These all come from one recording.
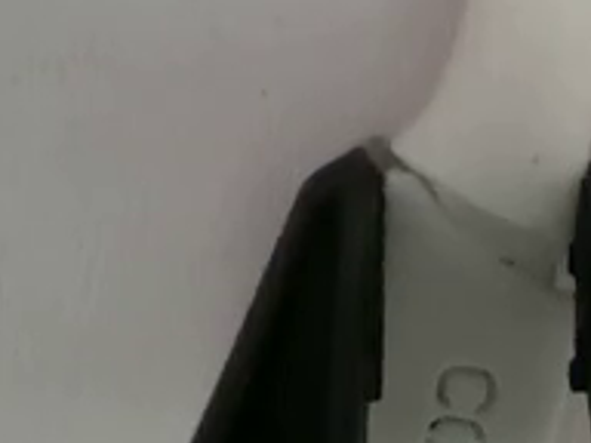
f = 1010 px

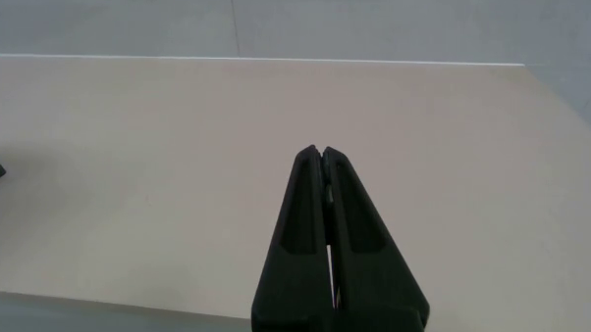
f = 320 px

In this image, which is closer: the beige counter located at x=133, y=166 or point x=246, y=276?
point x=246, y=276
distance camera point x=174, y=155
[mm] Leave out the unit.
446
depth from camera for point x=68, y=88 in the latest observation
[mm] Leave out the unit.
587
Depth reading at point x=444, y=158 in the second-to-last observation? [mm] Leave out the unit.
113
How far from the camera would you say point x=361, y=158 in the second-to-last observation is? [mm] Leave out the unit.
118
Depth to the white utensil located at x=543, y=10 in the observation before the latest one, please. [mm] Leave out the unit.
104
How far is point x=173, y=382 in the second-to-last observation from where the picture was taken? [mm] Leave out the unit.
132
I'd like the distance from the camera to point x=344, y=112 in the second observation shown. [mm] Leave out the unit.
506
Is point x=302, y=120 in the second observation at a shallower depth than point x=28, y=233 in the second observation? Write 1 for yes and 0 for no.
0
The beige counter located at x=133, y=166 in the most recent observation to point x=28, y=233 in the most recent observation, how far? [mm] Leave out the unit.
134
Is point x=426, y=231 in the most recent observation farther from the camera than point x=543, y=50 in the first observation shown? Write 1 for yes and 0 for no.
1
